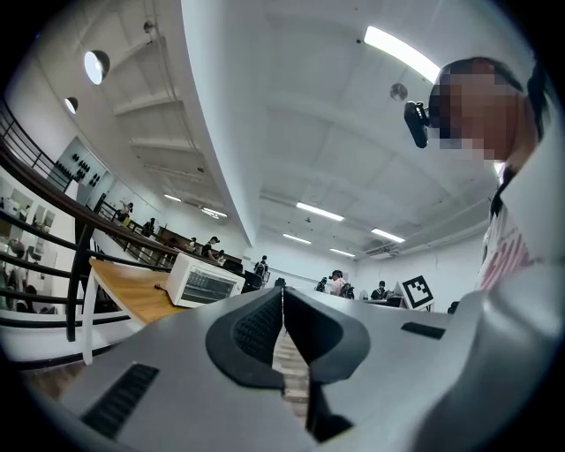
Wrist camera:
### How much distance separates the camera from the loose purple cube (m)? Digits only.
No loose purple cube in this image.

